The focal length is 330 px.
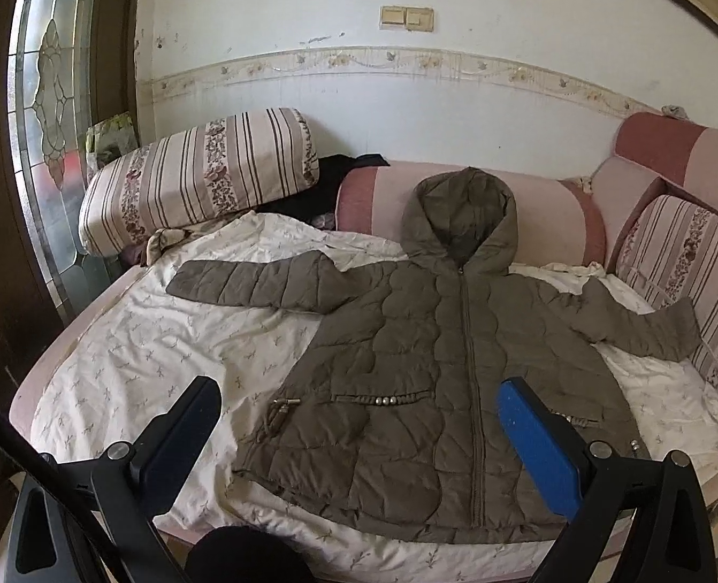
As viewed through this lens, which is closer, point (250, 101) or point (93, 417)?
point (93, 417)

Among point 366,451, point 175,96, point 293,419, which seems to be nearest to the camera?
point 366,451

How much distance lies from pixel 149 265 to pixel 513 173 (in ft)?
3.793

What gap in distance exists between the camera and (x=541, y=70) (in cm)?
80.3

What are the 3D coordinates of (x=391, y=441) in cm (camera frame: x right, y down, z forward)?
(3.8, 17.9, 36.3)

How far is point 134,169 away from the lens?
79.8 cm

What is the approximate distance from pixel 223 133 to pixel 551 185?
1040 millimetres

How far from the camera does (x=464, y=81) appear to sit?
87.9cm

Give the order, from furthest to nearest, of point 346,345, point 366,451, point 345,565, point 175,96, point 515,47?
point 175,96 > point 515,47 > point 346,345 > point 366,451 > point 345,565

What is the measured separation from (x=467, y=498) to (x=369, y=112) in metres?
1.073

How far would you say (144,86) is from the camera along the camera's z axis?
3.048 feet

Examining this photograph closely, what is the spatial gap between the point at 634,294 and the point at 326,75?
1172 millimetres

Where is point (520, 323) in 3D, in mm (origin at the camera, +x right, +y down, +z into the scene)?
(308, 62, 576)

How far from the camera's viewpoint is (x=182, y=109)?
1.023 m

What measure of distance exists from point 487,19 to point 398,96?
0.435 metres

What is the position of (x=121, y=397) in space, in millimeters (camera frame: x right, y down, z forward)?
(-367, 166, 394)

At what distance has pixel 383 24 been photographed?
2.665 feet

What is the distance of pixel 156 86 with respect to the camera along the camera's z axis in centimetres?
97.1

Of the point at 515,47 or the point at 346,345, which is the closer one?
the point at 346,345

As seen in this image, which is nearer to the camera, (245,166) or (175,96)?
(245,166)

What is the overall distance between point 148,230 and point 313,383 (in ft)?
2.325

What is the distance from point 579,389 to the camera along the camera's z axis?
1.362ft

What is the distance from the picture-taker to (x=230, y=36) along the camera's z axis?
0.864 m
